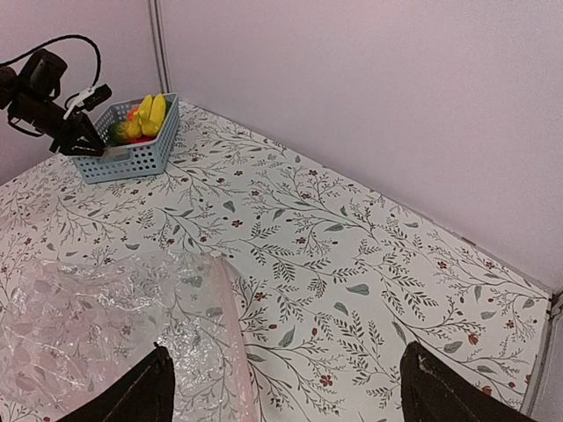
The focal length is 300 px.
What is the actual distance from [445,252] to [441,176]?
12.7 cm

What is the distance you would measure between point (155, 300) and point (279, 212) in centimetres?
24.3

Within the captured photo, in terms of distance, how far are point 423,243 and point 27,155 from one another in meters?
1.007

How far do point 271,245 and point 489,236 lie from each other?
37.2 centimetres

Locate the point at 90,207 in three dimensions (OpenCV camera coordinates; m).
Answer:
(-0.380, -0.002, 0.508)

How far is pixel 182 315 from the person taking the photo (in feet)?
1.153

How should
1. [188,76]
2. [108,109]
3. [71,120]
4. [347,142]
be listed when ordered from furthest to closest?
[188,76]
[108,109]
[347,142]
[71,120]

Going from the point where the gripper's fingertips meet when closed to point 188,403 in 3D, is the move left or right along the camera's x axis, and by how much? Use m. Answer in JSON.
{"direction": "left", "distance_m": 0.103}

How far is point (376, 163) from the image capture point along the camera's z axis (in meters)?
0.534

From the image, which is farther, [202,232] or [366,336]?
[202,232]

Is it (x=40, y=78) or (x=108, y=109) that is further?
(x=108, y=109)

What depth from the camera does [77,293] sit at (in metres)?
0.363

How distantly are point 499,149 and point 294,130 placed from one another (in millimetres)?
416

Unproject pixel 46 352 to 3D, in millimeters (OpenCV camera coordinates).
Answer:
(-321, 194, 285)

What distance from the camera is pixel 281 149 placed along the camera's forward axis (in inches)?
25.65

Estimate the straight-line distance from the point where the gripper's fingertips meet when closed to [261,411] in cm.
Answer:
23.5

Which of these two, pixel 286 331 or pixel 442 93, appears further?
pixel 442 93

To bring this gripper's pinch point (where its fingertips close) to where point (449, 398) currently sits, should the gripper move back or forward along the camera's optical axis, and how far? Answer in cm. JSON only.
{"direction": "back", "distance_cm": 3.5}

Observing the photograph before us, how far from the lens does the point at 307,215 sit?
49.1 centimetres

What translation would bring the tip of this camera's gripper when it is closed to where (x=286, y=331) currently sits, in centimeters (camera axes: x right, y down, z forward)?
(0.3, 9.4, 24.4)

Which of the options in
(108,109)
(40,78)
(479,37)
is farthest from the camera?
(108,109)

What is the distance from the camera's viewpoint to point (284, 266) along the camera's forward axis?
16.28 inches

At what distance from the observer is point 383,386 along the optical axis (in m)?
0.280

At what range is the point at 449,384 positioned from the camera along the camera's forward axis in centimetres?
6.1

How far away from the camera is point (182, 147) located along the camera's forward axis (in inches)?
26.38

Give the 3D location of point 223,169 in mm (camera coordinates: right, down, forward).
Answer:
(-119, -80, 597)

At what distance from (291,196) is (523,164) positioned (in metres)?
0.390
